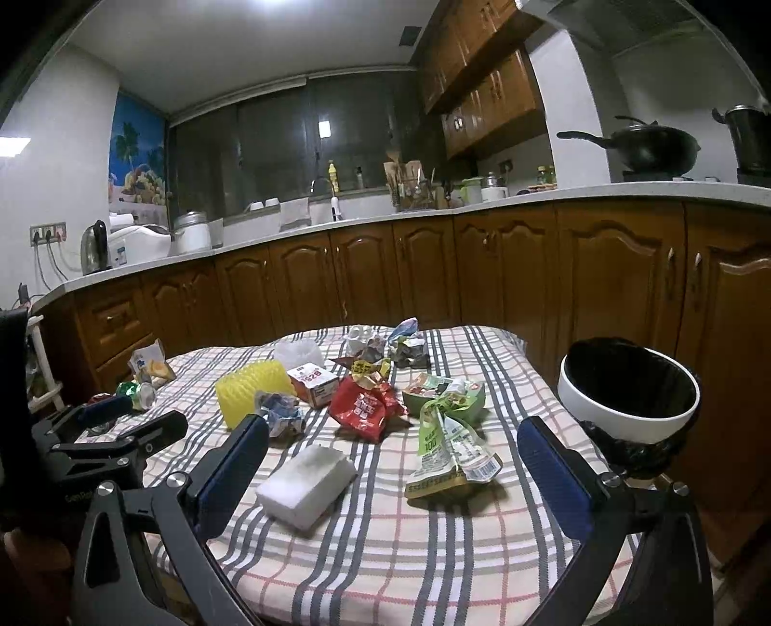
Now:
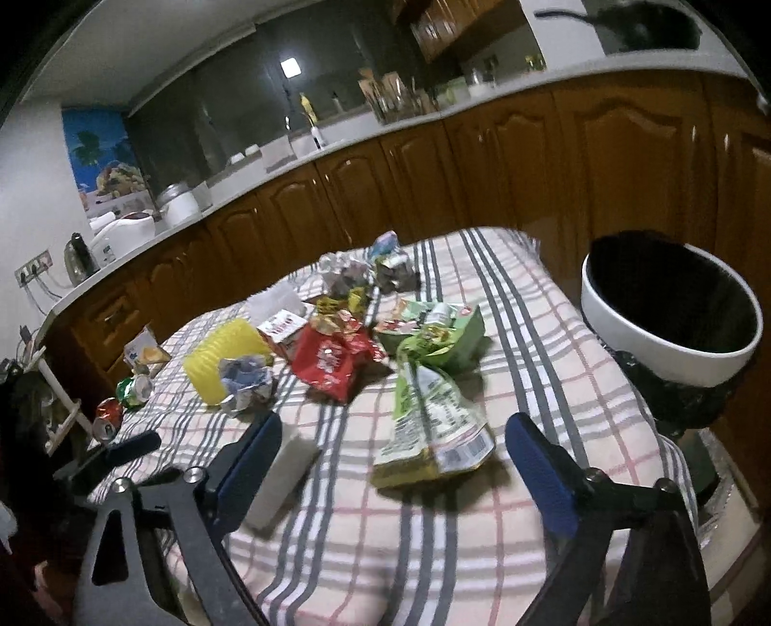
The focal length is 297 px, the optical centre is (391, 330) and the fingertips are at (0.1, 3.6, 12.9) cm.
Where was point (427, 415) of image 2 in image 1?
[452, 448]
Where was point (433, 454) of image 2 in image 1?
[461, 469]
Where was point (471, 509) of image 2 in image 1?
[480, 514]
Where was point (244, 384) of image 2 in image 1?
[282, 416]
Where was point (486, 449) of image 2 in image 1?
[495, 470]
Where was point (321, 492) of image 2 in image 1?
[359, 503]
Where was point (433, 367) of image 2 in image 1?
[456, 418]
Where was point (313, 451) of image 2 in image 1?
[352, 474]
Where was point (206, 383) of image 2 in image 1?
[238, 408]
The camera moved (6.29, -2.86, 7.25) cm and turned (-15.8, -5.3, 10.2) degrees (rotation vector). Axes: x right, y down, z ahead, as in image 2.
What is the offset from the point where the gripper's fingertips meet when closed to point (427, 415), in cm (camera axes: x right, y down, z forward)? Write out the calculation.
Same point in image 1: (452, 448)
Lens distortion: too large to triangulate
Depth ≈ 16.2 cm
Right of the camera ≈ 2.0 cm
Down from the camera ≈ 4.8 cm
From the fingertips = (right, down, depth) − fingertips = (2.0, 4.8, 16.2) − (0.1, 3.6, 12.9) = (1.9, 1.2, 3.3) cm
Between the fingers? no
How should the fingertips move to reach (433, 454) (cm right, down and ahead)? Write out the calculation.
Same point in image 1: (461, 469)
Lens distortion: too large to triangulate
Depth ≈ 14.1 cm
Right of the camera ≈ 2.2 cm
Down from the camera ≈ 6.3 cm
From the fingertips = (right, down, depth) − fingertips = (2.2, 6.3, 14.1) − (0.1, 3.6, 12.9) = (2.1, 2.7, 1.2) cm
Between the fingers? no
